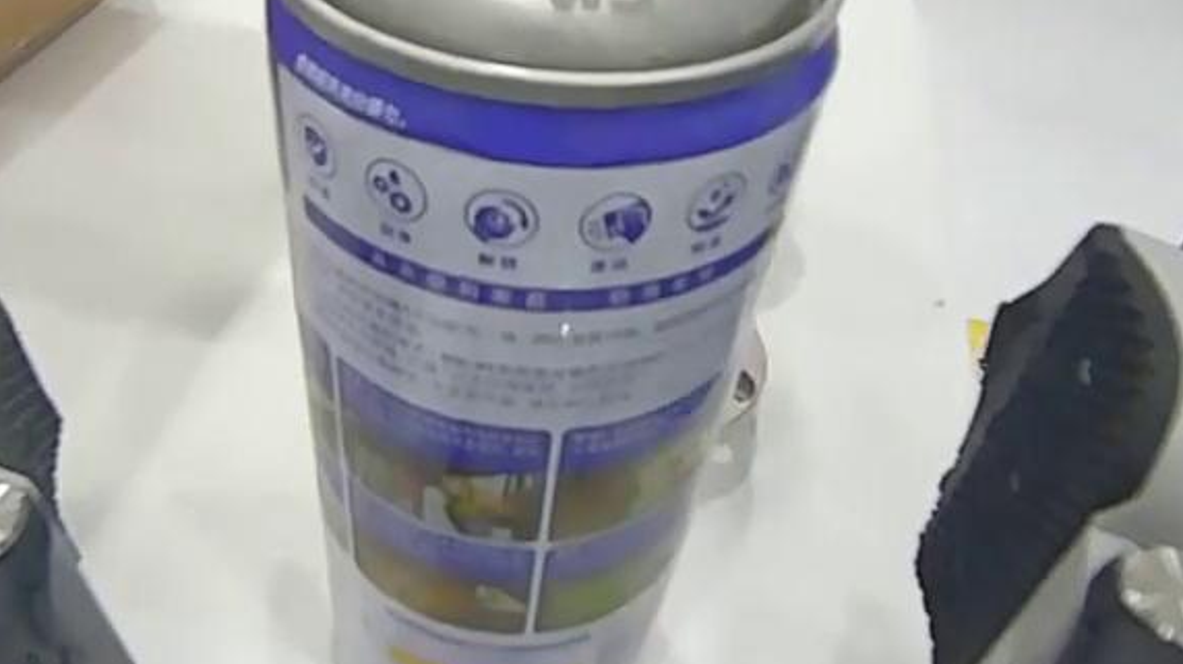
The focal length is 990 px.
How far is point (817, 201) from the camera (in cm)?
32.2
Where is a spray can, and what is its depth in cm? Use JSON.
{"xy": [553, 32], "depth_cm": 9.2}
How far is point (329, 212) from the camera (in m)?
0.110
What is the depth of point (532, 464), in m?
0.123
